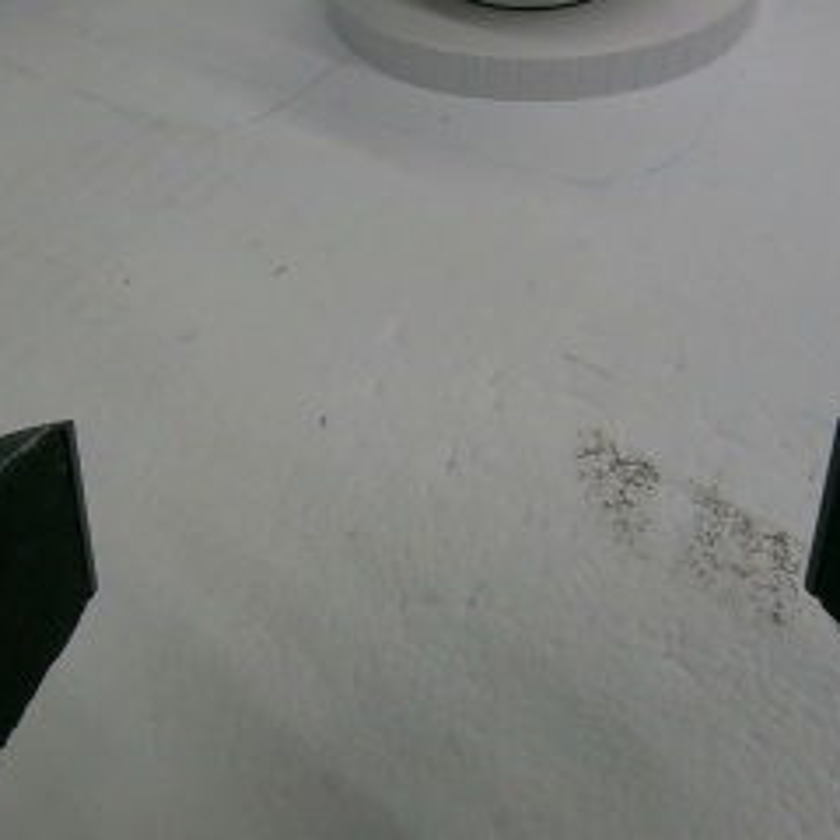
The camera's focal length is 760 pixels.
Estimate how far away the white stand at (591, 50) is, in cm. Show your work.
Actual size ≈ 13.1 cm
Edges: (355, 50), (726, 50)
Size in the image = 726 − 355 = 371 px
Depth = focal length × actual size / size in the image = 760 × 13.1 / 371 = 26.8 cm
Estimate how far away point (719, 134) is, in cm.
23.8
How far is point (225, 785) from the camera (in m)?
0.13
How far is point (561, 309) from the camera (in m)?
0.20
